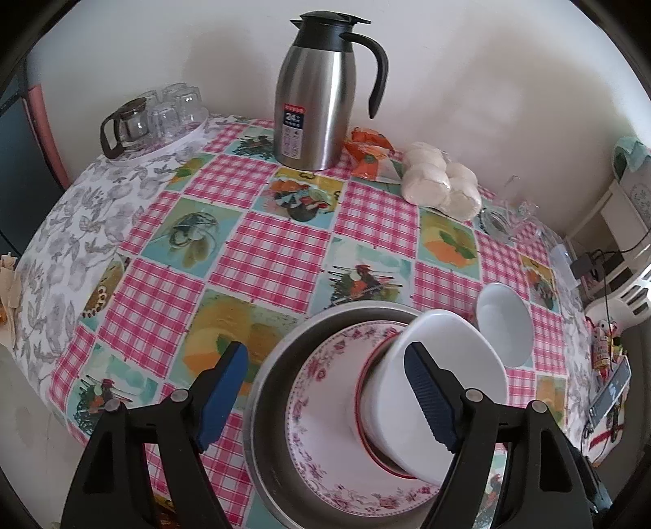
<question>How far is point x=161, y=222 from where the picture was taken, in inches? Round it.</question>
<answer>Approx. 12 in</answer>
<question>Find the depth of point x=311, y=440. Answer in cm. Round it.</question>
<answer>Approx. 17 cm</answer>
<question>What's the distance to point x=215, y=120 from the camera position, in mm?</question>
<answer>Approx. 467 mm</answer>
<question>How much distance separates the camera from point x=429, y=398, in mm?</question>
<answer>Approx. 84 mm</answer>
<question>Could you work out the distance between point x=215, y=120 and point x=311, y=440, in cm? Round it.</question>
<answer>Approx. 64 cm</answer>
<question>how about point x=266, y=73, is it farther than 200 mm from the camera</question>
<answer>Yep</answer>
